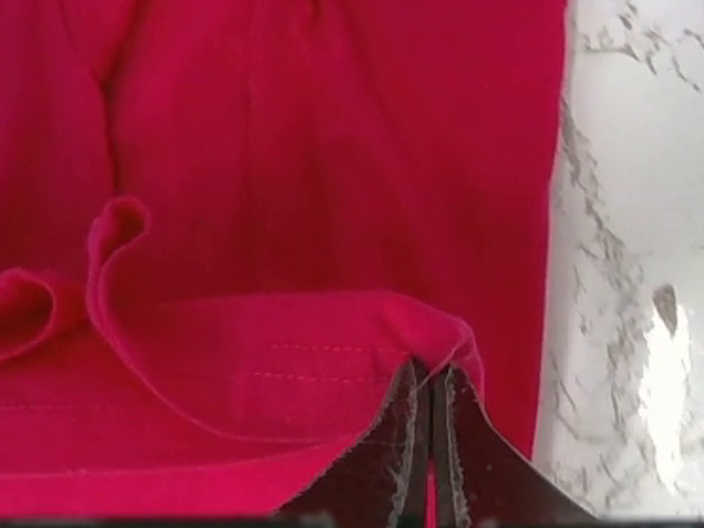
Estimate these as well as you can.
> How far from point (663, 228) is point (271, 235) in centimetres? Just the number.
12
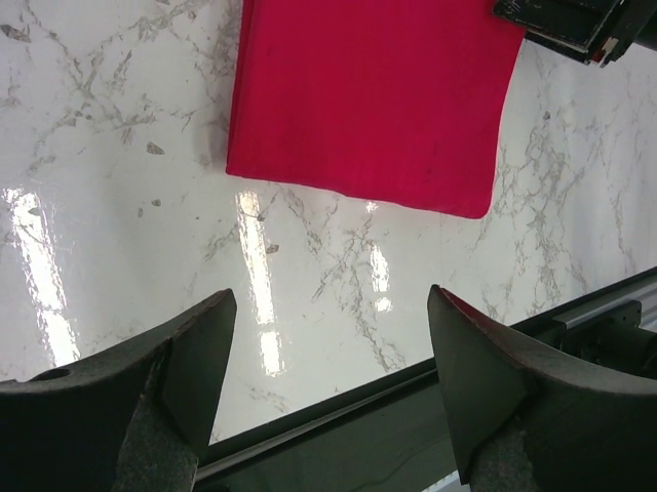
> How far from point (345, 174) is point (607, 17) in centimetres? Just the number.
22
